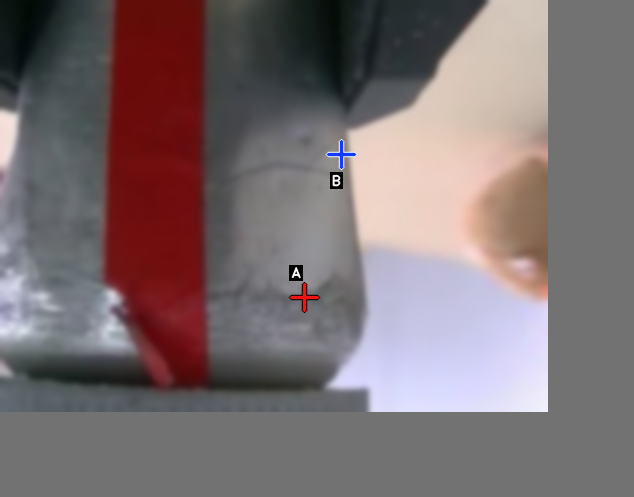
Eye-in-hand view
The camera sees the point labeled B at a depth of 86 millimetres.
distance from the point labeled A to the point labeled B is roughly 18 millimetres
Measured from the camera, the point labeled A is 76 millimetres away.
